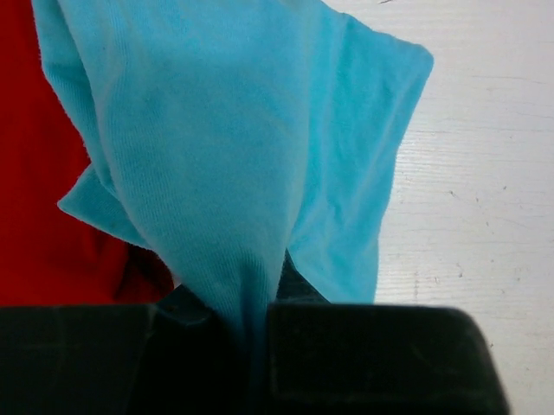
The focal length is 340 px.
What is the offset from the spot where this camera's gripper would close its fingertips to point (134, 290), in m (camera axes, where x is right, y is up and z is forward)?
(-0.073, -0.030, 0.046)

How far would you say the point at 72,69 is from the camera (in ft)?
0.394

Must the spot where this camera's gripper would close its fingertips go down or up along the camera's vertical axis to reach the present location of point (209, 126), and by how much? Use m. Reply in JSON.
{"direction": "up", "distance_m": 0.046}

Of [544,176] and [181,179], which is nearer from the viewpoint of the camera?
[181,179]

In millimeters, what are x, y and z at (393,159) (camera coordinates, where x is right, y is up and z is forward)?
(76, 32, 210)

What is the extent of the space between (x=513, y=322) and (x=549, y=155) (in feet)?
0.403

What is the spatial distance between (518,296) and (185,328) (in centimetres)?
27.9

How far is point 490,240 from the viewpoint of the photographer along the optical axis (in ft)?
0.776

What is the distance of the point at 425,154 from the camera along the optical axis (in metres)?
0.224

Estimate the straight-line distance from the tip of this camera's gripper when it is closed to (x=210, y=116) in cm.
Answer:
6.0

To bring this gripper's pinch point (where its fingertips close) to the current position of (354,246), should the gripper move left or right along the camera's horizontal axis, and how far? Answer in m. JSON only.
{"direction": "right", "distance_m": 0.056}

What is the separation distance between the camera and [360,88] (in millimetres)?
191

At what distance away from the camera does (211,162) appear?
0.110 meters

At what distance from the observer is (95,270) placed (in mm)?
186

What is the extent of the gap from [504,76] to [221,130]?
0.667 feet

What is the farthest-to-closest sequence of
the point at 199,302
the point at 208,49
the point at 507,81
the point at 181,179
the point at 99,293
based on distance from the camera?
the point at 507,81 > the point at 99,293 > the point at 208,49 > the point at 181,179 > the point at 199,302

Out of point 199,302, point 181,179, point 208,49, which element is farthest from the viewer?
point 208,49

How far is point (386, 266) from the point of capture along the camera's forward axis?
0.237 meters

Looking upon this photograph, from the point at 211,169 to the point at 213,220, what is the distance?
19mm

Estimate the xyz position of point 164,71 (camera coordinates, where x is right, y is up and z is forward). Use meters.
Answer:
(-0.037, 0.049, 0.118)

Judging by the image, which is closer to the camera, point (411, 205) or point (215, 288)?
point (215, 288)

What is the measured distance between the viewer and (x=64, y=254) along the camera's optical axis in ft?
0.604

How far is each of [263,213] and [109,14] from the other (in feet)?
0.292

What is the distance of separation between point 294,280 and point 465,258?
0.193m

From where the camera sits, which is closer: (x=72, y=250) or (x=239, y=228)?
(x=239, y=228)

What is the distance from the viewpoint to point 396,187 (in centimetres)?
22.7

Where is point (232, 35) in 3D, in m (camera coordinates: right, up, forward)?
(-0.015, 0.071, 0.137)
